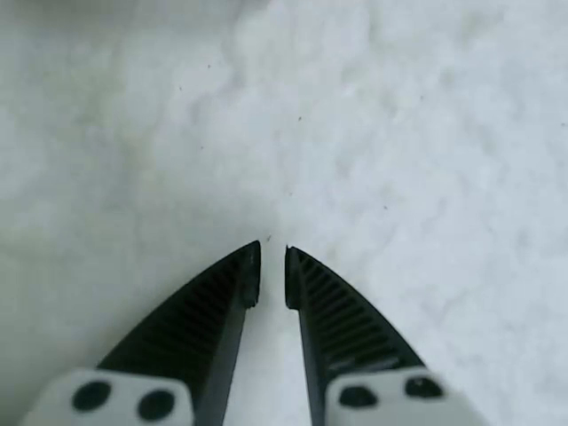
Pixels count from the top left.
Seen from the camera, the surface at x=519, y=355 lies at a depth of 0.139 metres.
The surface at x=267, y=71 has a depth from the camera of 0.142 metres.
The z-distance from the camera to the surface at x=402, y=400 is 0.076 metres.
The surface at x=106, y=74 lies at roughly 0.139 metres from the camera.
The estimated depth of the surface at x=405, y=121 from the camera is 0.143 metres.
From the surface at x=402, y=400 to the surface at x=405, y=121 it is 0.098 metres.
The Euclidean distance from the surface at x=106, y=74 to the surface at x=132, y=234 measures 0.056 metres.
